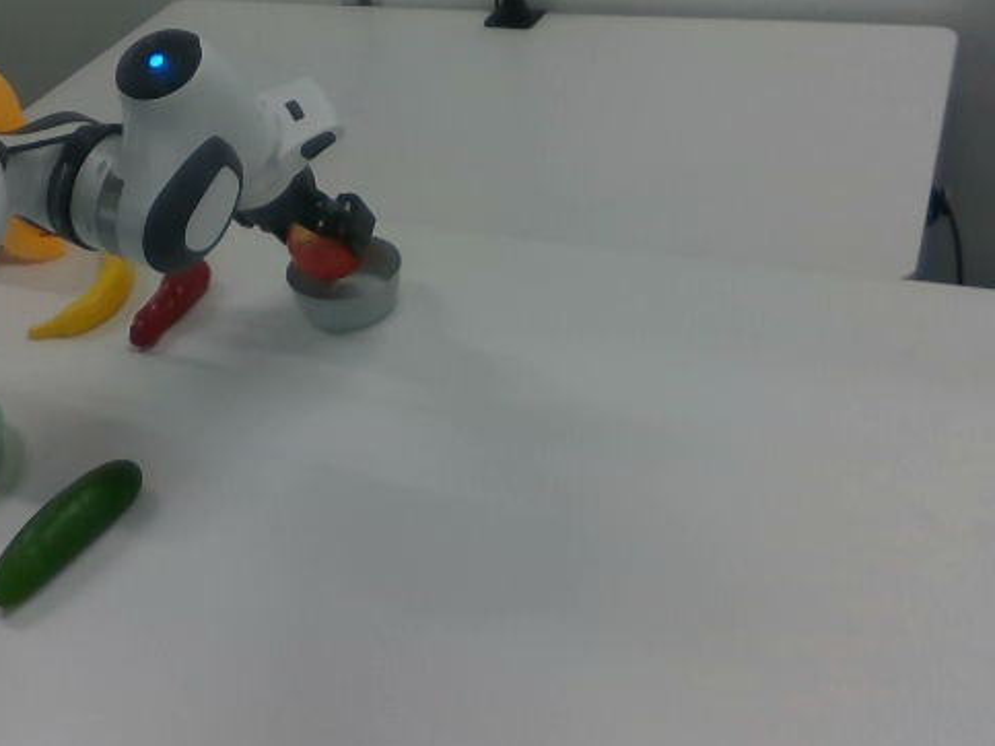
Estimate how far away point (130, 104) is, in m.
0.93
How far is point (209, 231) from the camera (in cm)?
96.7
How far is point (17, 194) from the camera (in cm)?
95.7
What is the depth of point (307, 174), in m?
1.11
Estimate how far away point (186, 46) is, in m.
0.93
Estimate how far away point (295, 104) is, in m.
1.06
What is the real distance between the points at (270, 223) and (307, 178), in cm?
5.2
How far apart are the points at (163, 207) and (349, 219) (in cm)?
23.6
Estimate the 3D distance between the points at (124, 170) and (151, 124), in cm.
4.1
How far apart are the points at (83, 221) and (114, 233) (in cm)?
3.1
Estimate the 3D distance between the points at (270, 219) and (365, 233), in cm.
10.0
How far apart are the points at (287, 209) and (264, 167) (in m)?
0.08
